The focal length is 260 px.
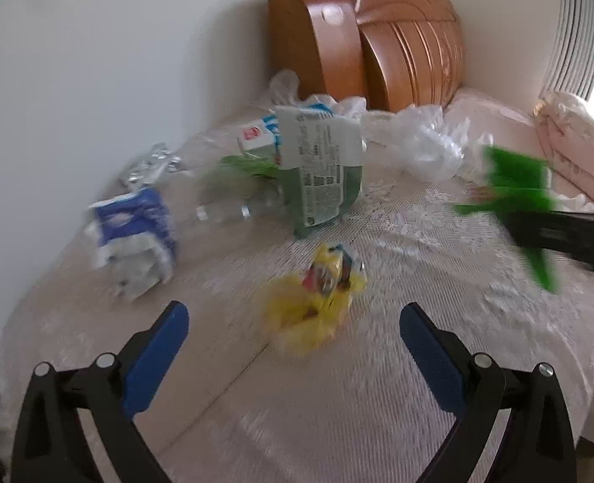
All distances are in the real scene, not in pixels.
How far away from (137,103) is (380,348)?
375 millimetres

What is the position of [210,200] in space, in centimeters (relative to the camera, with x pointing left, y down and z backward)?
(9.0, -4.3, -26.0)

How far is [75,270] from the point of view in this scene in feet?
0.741

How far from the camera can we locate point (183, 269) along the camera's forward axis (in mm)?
208

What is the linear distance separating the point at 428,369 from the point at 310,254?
134mm

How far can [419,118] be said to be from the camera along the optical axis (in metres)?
0.224

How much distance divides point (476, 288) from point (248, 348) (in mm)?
176

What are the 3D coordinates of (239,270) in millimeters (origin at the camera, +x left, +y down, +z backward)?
(45, 23, -203)

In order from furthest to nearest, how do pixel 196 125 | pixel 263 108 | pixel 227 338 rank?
pixel 263 108, pixel 196 125, pixel 227 338

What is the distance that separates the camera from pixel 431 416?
0.123 meters

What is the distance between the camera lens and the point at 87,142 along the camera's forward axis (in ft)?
0.757

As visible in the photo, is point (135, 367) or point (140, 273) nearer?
point (135, 367)

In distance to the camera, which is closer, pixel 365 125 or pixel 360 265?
pixel 360 265

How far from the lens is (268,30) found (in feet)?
1.067

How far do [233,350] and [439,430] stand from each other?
0.150 meters

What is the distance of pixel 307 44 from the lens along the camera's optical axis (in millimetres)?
305

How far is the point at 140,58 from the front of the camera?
0.744ft

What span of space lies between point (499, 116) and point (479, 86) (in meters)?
0.401

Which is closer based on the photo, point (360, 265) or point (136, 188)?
point (360, 265)

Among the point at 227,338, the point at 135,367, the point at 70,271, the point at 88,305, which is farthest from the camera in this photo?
the point at 70,271

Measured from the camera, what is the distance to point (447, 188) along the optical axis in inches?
8.99

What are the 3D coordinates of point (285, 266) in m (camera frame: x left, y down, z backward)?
(0.009, 0.019, -0.200)

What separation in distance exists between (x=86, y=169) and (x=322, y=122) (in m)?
0.301
